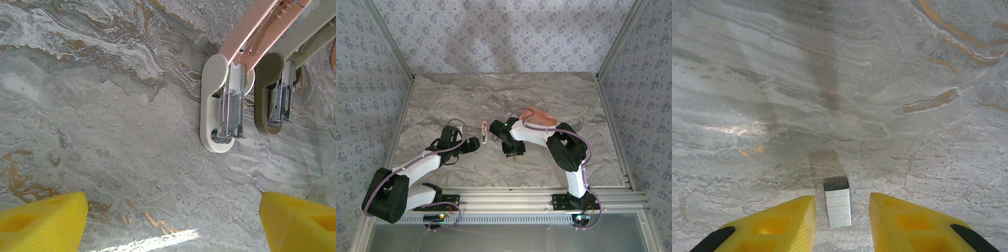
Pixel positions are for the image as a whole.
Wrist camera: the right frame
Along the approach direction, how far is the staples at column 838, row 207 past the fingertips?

It's 12 mm.

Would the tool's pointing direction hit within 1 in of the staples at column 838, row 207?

Yes

